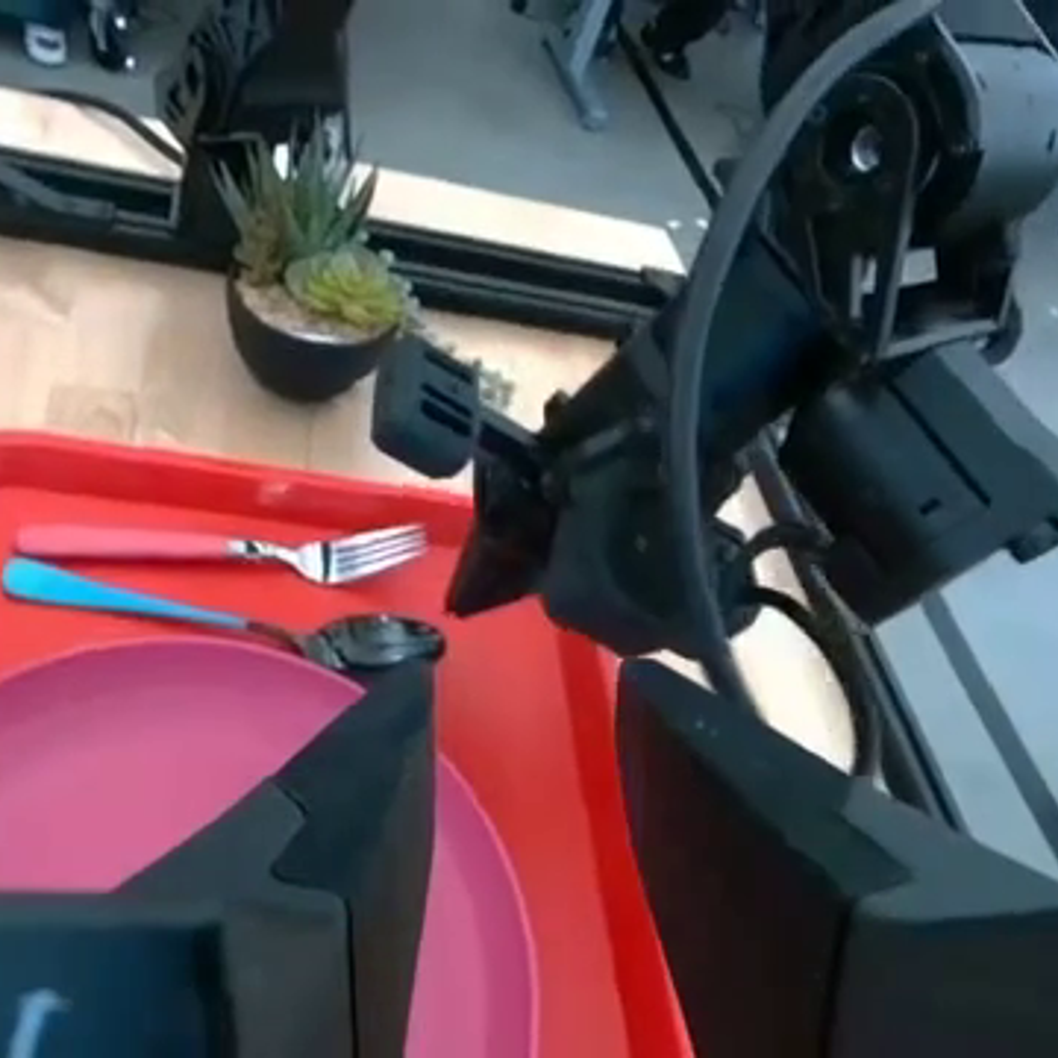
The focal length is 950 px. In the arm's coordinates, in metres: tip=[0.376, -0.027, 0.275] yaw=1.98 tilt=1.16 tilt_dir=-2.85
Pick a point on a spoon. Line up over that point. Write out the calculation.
Spoon: pixel (371, 642)
Going straight down, the gripper lands: below the picture
Error right in the picture ≈ 0.025 m
Error up in the picture ≈ 0.205 m
Picture right, in the arm's axes = (cos(yaw), sin(yaw)) = (cos(1.98), sin(1.98)) = (-0.398, 0.917)
Picture up, in the arm's axes = (-sin(yaw), cos(yaw)) = (-0.917, -0.398)
Move = error right * picture right + error up * picture up = 0.025 * (-0.398, 0.917) + 0.205 * (-0.917, -0.398) = (-0.198, -0.059) m
New position = tip + move = (0.376, -0.027) + (-0.198, -0.059) = (0.178, -0.086) m
Length of the move = sqrt((-0.198)^2 + (-0.059)^2) = 0.207 m
Lined up before the move (within 0.02 m)? 0.207 >= 0.02, so no
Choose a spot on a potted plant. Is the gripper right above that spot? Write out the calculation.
Potted plant: pixel (318, 298)
Going straight down, the gripper lands: below the picture
Error right in the picture ≈ -0.024 m
Error up in the picture ≈ 0.387 m
Picture right, in the arm's axes = (cos(yaw), sin(yaw)) = (cos(1.98), sin(1.98)) = (-0.398, 0.917)
Picture up, in the arm's axes = (-sin(yaw), cos(yaw)) = (-0.917, -0.398)
Move = error right * picture right + error up * picture up = -0.024 * (-0.398, 0.917) + 0.387 * (-0.917, -0.398) = (-0.345, -0.176) m
New position = tip + move = (0.376, -0.027) + (-0.345, -0.176) = (0.031, -0.203) m
Length of the move = sqrt((-0.345)^2 + (-0.176)^2) = 0.387 m
Lined up (within 0.02 m)? 0.387 >= 0.02, so no
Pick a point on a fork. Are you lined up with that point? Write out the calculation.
Fork: pixel (345, 559)
Going straight down, the gripper lands: below the picture
Error right in the picture ≈ 0.011 m
Error up in the picture ≈ 0.262 m
Picture right, in the arm's axes = (cos(yaw), sin(yaw)) = (cos(1.98), sin(1.98)) = (-0.398, 0.917)
Picture up, in the arm's axes = (-sin(yaw), cos(yaw)) = (-0.917, -0.398)
Move = error right * picture right + error up * picture up = 0.011 * (-0.398, 0.917) + 0.262 * (-0.917, -0.398) = (-0.245, -0.094) m
New position = tip + move = (0.376, -0.027) + (-0.245, -0.094) = (0.131, -0.121) m
Length of the move = sqrt((-0.245)^2 + (-0.094)^2) = 0.262 m
Lined up (within 0.02 m)? 0.262 >= 0.02, so no
